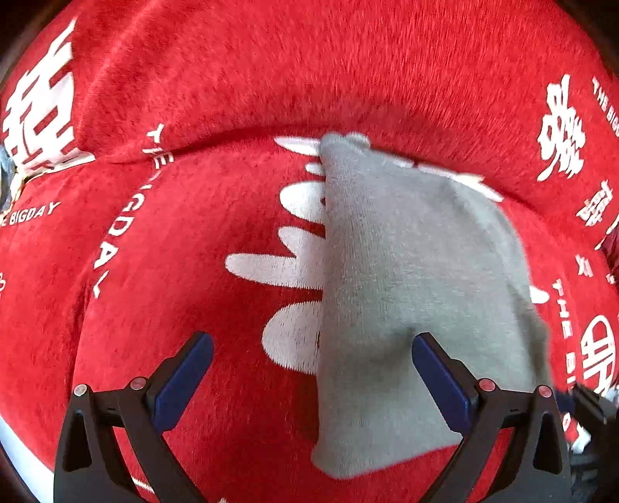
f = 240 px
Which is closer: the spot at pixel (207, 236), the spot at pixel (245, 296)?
The spot at pixel (245, 296).
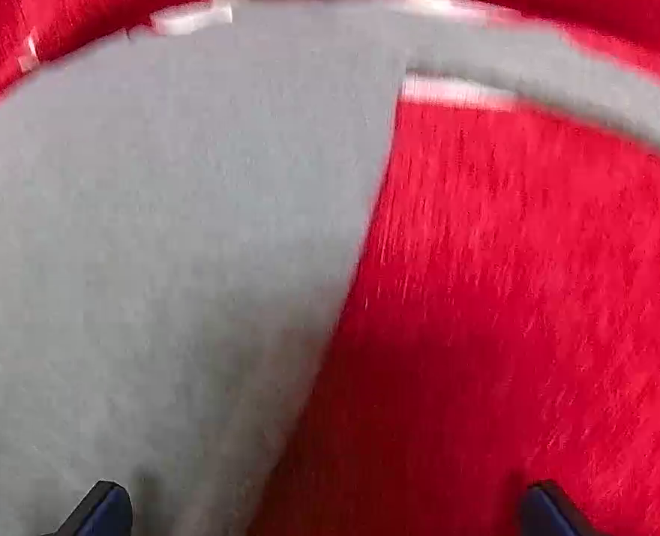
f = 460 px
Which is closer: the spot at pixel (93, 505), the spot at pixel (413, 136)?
The spot at pixel (93, 505).
